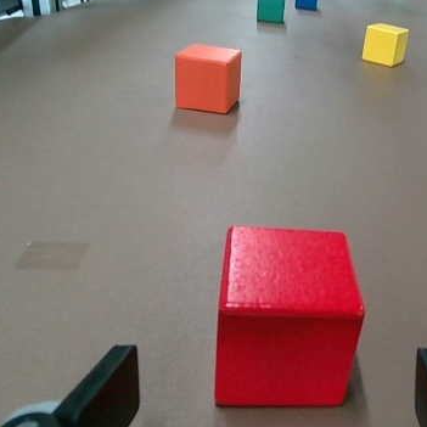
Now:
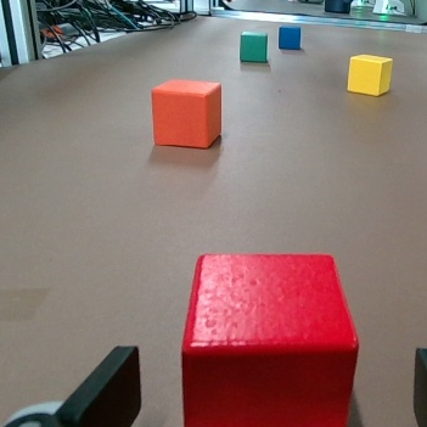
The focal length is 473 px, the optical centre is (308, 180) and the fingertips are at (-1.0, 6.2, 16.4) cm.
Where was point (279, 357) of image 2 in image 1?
[297, 320]
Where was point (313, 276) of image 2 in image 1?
[327, 252]
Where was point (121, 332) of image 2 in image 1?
[155, 287]
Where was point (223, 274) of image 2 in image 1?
[250, 245]
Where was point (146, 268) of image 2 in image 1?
[174, 229]
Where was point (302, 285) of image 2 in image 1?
[318, 259]
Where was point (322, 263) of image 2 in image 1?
[336, 240]
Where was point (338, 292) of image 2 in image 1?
[349, 267]
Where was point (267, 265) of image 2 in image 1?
[287, 239]
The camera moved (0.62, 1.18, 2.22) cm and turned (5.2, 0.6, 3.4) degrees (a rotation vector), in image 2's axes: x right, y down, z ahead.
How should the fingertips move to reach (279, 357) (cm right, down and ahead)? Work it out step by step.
In image 1: (297, 320)
Lens distortion: small
With the camera's turn undone = (297, 320) rotated by (-5.2, -0.6, -3.4) degrees = (302, 369)
Parallax in x = 302 − 279 = 23 px
Pixels from centre = 302 − 308 = -6 px
Depth = (focal length × move right − pixels from centre × move ahead) / parallax = (473 × 0.62 − (-6) × 2.22) / 23 = (293.26 − (-13.32)) / 23 = 306.58 / 23 = 13.3 cm
Right of the camera = (x − centre x) × depth / focal length = (279 − 308) × 13.3 / 473 = -0.8 cm
Down from the camera = (y − centre y) × depth / focal length = (357 − 180) × 13.3 / 473 = 5.0 cm
Offset = (right, down, depth) − fingertips = (-0.8, 5.0, 13.3) − (-1.0, 6.2, 16.4) = (0.2, -1.2, -3.1) cm
Between the fingers? maybe
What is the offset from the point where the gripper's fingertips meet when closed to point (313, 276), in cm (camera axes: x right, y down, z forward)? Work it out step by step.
In image 1: (327, 252)
Lens distortion: small
With the camera's turn undone = (327, 252) rotated by (-5.2, -0.6, -3.4) degrees = (328, 295)
Parallax in y = 295 − 276 = 19 px
Pixels from centre = 295 − 180 = 115 px
Depth = (focal length × move down − pixels from centre × move ahead) / parallax = (473 × 1.18 − 115 × 2.22) / 19 = (558.14 − 255.3) / 19 = 302.84 / 19 = 15.9 cm
Right of the camera = (x − centre x) × depth / focal length = (313 − 308) × 15.9 / 473 = 0.2 cm
Down from the camera = (y − centre y) × depth / focal length = (276 − 180) × 15.9 / 473 = 3.2 cm
Offset = (right, down, depth) − fingertips = (0.2, 3.2, 15.9) − (-1.0, 6.2, 16.4) = (1.2, -3.0, -0.5) cm
Between the fingers? no
